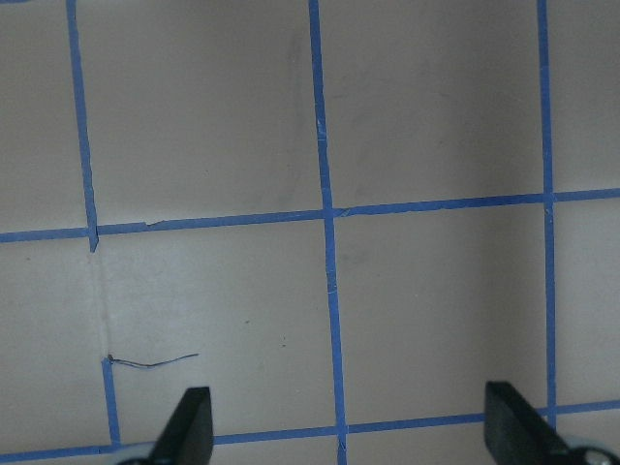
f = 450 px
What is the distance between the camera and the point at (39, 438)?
482 mm

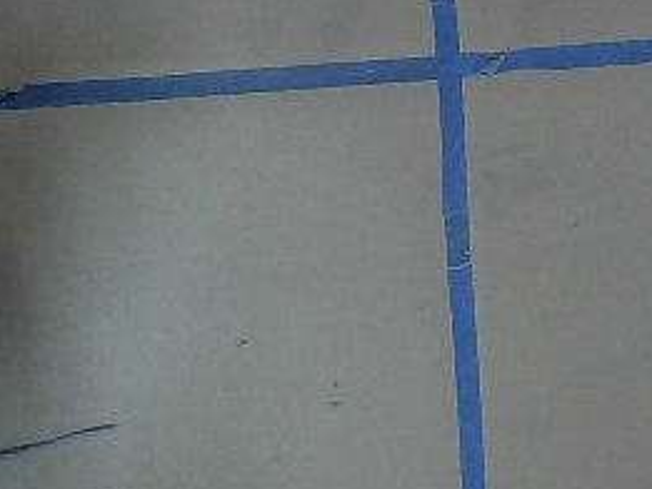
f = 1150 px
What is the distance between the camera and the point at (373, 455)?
507 mm

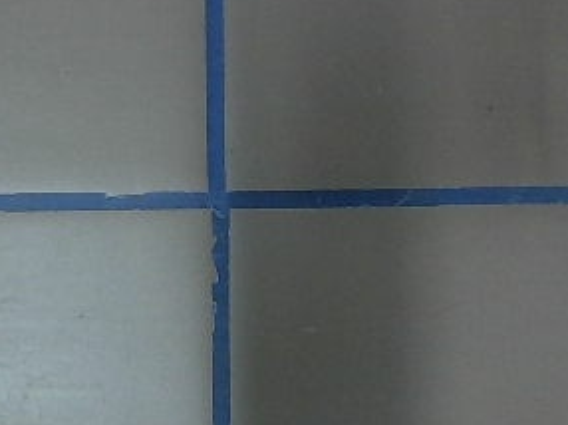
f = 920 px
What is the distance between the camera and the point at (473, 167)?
526 mm

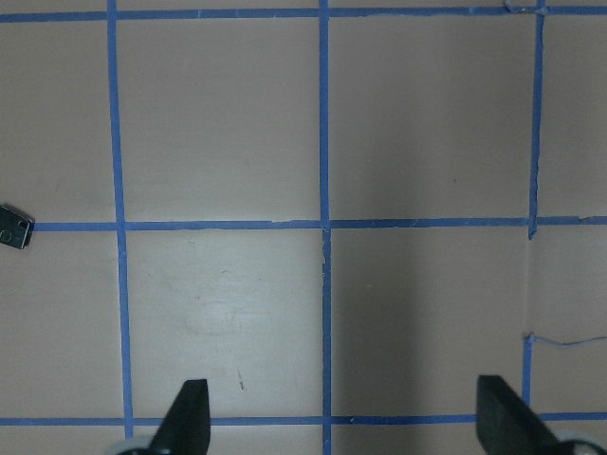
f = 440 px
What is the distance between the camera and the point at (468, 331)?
525 mm

